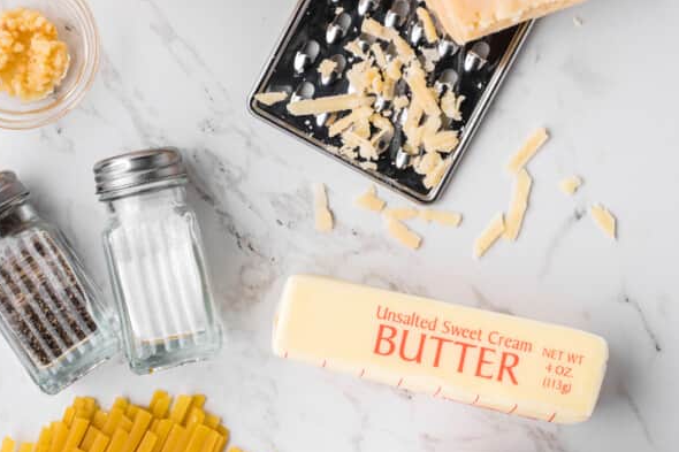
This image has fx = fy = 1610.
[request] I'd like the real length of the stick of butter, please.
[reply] 4.7 in
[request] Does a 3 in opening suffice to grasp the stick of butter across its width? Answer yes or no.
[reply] yes
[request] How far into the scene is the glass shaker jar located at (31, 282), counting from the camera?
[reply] 23.5 in
